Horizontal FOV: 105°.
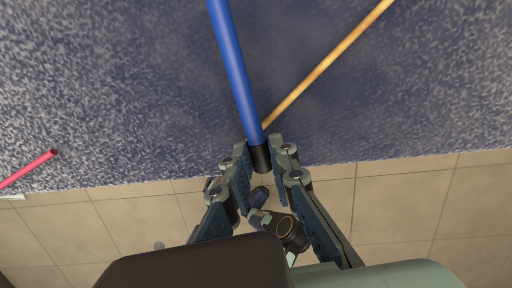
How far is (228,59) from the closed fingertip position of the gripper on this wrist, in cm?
8.3

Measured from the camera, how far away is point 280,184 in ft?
0.390

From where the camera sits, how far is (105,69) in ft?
0.660

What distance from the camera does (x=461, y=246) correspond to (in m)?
1.227

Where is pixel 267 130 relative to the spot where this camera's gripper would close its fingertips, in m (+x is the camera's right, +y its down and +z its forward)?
(0.009, -0.028, 0.051)

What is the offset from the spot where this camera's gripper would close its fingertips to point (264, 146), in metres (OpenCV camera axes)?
(0.004, -0.010, -0.001)

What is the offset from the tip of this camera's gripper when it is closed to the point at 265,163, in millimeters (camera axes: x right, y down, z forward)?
(5, 5, 3)

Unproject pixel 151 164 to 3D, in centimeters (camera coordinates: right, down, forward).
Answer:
(-12.9, 2.5, 24.3)

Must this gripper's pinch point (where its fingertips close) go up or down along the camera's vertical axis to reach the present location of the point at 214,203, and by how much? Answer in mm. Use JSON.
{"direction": "down", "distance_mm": 20}

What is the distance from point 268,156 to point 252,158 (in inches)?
0.57

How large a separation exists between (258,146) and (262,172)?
2.6cm

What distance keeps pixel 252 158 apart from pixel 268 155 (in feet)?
0.048

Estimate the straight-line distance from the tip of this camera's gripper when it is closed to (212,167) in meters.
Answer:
0.093

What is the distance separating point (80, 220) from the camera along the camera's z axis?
120.7 centimetres

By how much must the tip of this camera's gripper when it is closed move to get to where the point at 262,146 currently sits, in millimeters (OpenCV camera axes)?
(2, -10, -2)

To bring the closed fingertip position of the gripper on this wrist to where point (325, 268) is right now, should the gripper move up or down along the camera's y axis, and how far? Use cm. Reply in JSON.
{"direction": "down", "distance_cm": 1.9}

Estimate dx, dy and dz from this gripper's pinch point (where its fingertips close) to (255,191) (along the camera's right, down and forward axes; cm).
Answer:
(-0.6, 24.6, 90.0)

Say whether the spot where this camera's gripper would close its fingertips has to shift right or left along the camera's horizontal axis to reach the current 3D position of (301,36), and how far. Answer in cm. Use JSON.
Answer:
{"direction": "right", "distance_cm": 3.9}

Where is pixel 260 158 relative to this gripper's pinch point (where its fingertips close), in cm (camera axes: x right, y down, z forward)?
(0.0, 0.0, 0.1)

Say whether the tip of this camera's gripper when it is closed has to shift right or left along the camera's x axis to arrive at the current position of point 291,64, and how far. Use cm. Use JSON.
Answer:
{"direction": "right", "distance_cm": 3.2}
